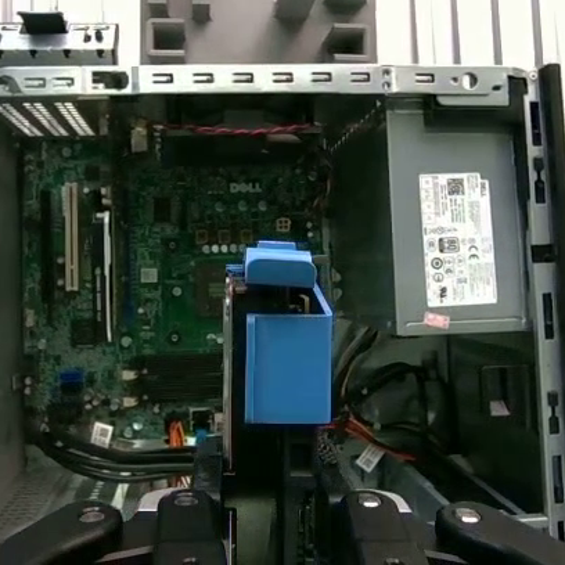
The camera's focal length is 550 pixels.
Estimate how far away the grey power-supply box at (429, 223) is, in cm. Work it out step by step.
True span ≈ 13.0 cm
Edges: (427, 109), (432, 332)
Apparent span = √((432 − 427)² + (332 − 109)²) = 223 px
Distance = focal length × true span / apparent span = 550 × 13.0 / 223 = 32.1 cm
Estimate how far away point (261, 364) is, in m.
0.125
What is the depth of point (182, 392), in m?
0.436
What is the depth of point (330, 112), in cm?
34.1
